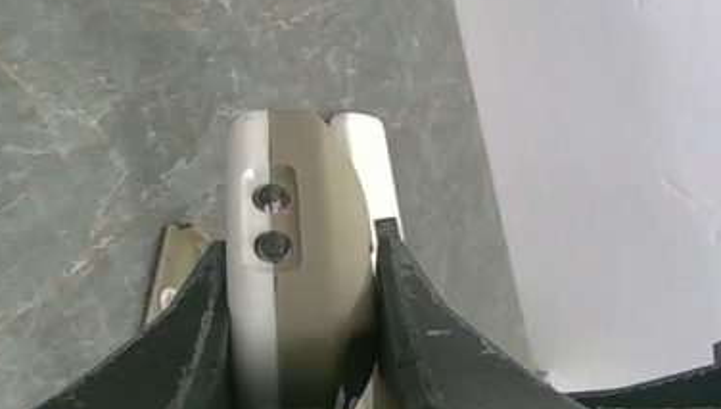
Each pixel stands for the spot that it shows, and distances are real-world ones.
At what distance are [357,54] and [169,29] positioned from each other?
21.7 centimetres

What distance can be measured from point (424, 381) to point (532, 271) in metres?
0.78

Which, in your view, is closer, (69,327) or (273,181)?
(273,181)

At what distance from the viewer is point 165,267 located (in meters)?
0.33

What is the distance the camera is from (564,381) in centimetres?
85.6

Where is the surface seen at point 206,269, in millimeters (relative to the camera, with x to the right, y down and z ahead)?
(-24, 10, 129)

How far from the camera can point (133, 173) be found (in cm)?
32.5

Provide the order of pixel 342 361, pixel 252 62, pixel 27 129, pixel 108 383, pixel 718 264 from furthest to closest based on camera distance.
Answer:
1. pixel 718 264
2. pixel 252 62
3. pixel 27 129
4. pixel 342 361
5. pixel 108 383

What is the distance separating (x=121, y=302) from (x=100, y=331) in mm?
15

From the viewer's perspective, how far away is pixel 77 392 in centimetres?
8.7

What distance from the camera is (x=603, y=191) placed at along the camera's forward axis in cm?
81.8

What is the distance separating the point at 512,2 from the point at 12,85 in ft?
2.09

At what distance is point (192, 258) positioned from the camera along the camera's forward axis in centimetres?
34.8

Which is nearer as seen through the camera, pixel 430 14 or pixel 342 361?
pixel 342 361

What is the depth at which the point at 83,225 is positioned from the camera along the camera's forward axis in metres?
0.29

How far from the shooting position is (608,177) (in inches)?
32.06

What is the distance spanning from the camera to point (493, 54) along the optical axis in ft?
2.76

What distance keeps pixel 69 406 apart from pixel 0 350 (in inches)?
7.56

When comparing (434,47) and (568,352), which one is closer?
(434,47)

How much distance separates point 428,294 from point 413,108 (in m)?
0.53

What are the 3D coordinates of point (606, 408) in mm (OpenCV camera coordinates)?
(65, 53, 225)

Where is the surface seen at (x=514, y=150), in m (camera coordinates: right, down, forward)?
(0.155, -0.055, 0.844)

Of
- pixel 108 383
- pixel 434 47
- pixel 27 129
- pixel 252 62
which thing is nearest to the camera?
pixel 108 383
